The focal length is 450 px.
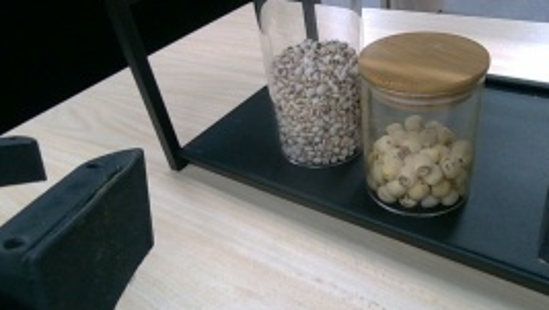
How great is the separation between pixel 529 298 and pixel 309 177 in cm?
15.6

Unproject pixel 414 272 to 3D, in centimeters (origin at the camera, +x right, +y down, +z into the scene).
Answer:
(7.9, 6.6, 25.0)

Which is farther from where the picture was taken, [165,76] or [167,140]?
[165,76]

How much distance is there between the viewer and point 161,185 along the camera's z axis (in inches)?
14.07

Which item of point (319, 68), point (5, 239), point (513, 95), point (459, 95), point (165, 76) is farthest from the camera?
point (165, 76)

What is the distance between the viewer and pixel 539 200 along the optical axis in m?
0.277

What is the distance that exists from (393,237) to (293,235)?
0.064 metres

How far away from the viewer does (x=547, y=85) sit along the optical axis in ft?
1.232

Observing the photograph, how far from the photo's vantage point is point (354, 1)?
0.280 meters

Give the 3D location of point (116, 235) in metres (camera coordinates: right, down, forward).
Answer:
(-0.028, 0.014, 0.083)

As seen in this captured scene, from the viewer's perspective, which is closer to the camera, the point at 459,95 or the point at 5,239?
the point at 5,239

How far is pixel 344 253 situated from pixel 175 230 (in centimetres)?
11.7

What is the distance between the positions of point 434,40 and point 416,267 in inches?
5.42

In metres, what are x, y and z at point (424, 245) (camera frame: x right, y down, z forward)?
(0.086, 0.052, 0.252)

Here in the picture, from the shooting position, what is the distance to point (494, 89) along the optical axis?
0.397 meters

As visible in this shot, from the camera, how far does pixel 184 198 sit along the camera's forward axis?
13.37 inches

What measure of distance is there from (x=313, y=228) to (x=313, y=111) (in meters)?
0.079

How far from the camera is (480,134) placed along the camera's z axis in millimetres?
344

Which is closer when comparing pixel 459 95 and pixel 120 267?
pixel 120 267

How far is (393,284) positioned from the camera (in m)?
0.247

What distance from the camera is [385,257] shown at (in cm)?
26.3

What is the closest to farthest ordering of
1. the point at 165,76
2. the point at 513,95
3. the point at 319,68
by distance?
the point at 319,68 → the point at 513,95 → the point at 165,76

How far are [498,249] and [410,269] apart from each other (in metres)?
0.052
